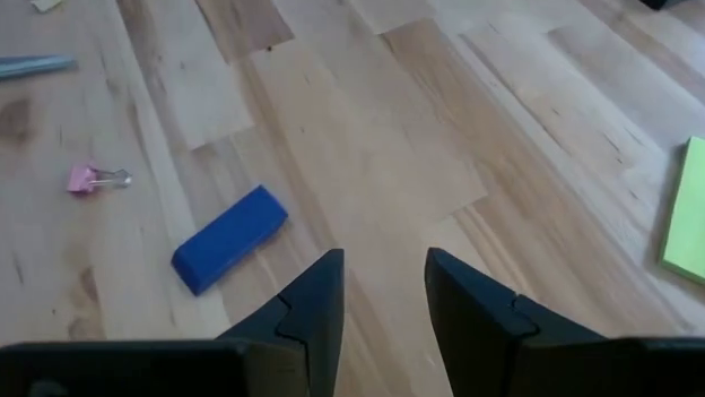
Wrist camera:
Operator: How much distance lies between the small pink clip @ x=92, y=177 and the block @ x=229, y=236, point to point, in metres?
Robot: 0.075 metres
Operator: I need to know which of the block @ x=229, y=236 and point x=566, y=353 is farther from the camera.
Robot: the block @ x=229, y=236
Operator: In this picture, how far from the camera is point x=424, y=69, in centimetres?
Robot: 20.7 centimetres
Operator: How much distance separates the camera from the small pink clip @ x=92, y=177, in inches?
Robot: 6.7 inches
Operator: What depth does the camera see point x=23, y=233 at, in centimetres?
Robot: 16.1 centimetres
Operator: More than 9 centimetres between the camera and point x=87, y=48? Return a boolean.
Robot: true
